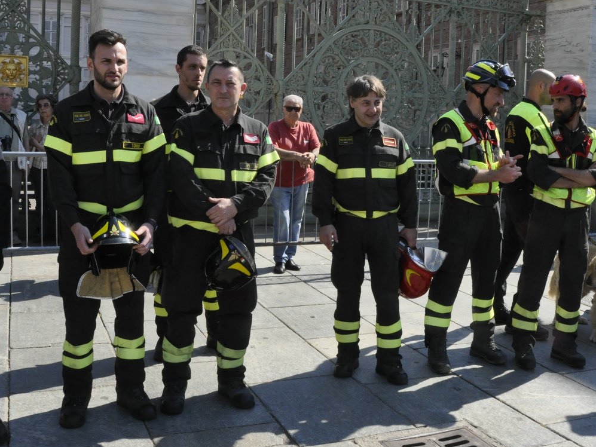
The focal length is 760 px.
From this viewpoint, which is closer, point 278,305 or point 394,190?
point 394,190

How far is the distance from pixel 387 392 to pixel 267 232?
6.19 metres

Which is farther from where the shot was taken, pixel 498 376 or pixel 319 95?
pixel 319 95

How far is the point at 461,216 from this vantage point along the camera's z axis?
5.38 meters

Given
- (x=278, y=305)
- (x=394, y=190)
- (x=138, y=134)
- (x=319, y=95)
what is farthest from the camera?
(x=319, y=95)

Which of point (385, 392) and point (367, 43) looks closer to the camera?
point (385, 392)

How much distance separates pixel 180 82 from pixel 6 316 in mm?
2527

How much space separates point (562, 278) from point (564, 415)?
1261 mm

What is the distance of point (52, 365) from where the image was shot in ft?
17.4

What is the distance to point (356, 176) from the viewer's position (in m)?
5.03

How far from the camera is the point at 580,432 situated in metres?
4.37

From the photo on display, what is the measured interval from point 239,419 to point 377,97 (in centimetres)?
220

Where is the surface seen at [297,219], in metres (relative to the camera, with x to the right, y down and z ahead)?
(0.00, -0.05, 8.66)

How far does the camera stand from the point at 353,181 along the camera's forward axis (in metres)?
5.05

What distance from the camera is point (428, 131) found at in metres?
11.7

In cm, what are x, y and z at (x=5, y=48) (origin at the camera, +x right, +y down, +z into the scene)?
(-356, -215, 941)

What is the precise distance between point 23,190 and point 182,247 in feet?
16.6

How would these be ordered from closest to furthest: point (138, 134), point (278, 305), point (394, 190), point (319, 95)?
point (138, 134) → point (394, 190) → point (278, 305) → point (319, 95)

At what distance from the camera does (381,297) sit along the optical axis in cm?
518

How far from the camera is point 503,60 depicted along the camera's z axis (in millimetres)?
12130

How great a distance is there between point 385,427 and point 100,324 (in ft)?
9.26

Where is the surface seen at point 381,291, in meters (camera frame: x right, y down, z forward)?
(0.57, 0.46, 5.16)

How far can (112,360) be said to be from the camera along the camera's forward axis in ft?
18.0
